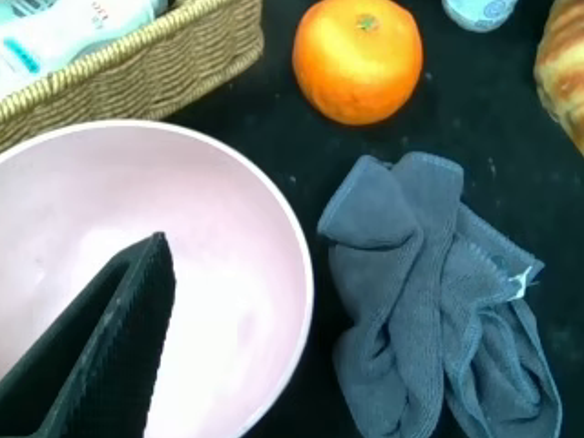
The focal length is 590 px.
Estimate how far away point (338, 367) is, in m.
0.27
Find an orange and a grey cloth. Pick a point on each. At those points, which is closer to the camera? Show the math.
Orange: at (356, 44), depth: about 31.5 cm
Grey cloth: at (433, 276), depth: about 26.5 cm
Compare the depths: 26.5 < 31.5
Closer to the camera: grey cloth
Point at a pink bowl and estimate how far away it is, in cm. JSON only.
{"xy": [108, 181], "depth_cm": 26.4}
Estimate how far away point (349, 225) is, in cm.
28.4
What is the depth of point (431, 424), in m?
0.25
